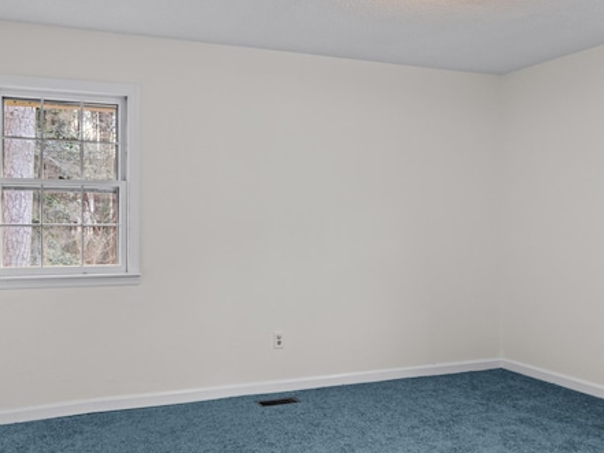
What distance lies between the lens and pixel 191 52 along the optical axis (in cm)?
410

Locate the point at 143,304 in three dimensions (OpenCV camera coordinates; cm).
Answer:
(-106, 52, 397)

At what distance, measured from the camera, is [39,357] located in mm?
3679

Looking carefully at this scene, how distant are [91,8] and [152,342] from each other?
2.13 m

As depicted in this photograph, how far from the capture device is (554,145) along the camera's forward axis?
4.81 meters

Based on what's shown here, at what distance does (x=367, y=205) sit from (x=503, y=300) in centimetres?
152

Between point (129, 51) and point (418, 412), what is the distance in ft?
9.85

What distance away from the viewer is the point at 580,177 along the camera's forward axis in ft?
15.1

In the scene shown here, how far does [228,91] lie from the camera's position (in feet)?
13.8

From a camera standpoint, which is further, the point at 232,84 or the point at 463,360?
the point at 463,360

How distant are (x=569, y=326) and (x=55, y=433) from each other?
3.66 meters

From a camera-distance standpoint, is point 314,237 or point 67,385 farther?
point 314,237

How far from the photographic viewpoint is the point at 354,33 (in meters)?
4.02

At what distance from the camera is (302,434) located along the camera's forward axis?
3.49 meters

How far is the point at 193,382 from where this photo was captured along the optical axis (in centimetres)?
412

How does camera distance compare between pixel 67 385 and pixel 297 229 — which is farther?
pixel 297 229

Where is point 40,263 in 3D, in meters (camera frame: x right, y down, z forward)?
(-1.67, 0.24, 3.76)

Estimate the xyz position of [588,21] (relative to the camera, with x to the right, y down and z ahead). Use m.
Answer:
(1.75, -1.26, 3.87)

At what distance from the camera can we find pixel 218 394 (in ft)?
13.7

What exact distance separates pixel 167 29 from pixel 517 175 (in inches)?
120

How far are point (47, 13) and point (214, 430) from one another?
264cm
